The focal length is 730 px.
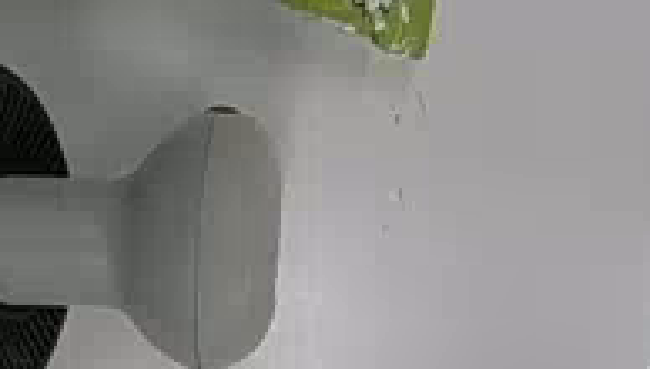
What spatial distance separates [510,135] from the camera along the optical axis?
0.324 meters

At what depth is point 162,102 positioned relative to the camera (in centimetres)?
23.5

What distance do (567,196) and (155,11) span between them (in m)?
0.217

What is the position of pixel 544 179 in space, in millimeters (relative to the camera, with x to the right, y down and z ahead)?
(101, -2, 341)

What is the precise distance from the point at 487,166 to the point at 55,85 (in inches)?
7.25

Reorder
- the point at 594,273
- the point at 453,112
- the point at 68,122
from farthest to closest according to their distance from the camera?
the point at 594,273, the point at 453,112, the point at 68,122

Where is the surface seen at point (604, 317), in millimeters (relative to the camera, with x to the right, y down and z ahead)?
(148, 71, 388)

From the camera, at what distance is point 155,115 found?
23.5 centimetres

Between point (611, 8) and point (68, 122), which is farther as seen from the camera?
point (611, 8)

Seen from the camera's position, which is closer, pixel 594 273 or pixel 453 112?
pixel 453 112

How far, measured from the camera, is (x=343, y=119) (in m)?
0.274

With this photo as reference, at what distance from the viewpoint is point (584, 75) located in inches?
13.48

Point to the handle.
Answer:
[48, 239]

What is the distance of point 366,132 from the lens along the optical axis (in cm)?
28.1

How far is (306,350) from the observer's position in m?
0.286

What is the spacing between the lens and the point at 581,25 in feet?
1.095

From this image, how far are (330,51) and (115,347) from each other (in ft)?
0.420

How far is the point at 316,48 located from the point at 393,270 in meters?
0.098
